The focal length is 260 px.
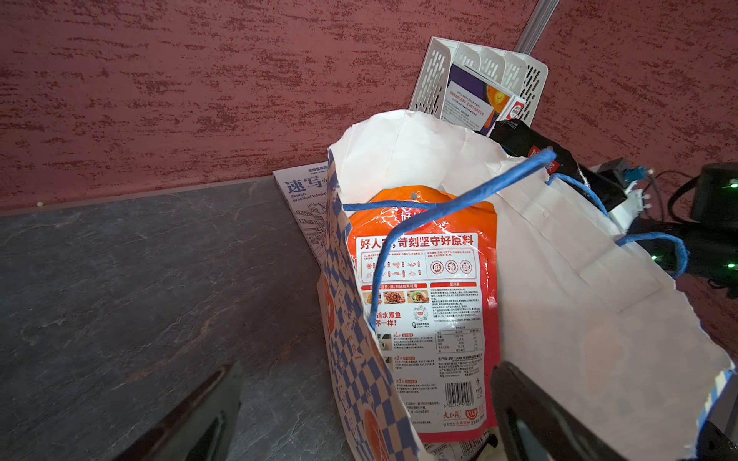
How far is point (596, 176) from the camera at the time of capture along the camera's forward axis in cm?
34.3

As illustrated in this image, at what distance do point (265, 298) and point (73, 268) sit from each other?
26.1 cm

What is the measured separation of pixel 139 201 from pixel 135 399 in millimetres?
313

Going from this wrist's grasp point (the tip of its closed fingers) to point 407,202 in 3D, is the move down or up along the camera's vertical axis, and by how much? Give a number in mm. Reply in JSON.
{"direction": "up", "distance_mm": 81}

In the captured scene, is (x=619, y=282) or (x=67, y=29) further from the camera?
(x=67, y=29)

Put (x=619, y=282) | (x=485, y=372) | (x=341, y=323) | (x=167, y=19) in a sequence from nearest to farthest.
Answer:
(x=341, y=323)
(x=619, y=282)
(x=485, y=372)
(x=167, y=19)

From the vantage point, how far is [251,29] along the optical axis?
16.04 inches

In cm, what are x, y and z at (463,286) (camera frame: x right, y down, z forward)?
(11.9, 6.5, 31.7)

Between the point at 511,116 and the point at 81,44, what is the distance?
26.50 inches

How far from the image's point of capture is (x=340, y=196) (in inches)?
6.86

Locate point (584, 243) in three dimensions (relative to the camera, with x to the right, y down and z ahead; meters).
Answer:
(0.199, 0.012, 0.236)

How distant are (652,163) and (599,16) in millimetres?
330

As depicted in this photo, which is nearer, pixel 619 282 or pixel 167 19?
pixel 619 282

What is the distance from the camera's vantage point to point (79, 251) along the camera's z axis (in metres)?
0.377

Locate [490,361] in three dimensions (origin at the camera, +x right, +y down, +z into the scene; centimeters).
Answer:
(14.9, 14.8, 30.9)

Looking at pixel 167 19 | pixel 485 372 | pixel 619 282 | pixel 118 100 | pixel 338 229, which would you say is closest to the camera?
pixel 338 229

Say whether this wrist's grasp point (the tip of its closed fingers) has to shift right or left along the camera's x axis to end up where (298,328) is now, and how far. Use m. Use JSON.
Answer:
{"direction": "left", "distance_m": 0.097}

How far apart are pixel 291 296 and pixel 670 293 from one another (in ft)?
1.322

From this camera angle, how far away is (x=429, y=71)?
59.2 centimetres

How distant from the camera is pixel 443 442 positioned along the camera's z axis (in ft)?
0.909

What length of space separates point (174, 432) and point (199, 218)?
0.469 m

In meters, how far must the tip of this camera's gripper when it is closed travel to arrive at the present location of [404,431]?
0.049

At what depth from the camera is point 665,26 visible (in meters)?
0.505

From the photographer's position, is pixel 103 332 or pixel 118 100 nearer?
pixel 103 332

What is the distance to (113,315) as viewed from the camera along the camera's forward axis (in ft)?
1.093

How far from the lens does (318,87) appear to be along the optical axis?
0.522m

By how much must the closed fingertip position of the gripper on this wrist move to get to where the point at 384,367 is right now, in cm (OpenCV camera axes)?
(0.9, 1.6, 3.8)
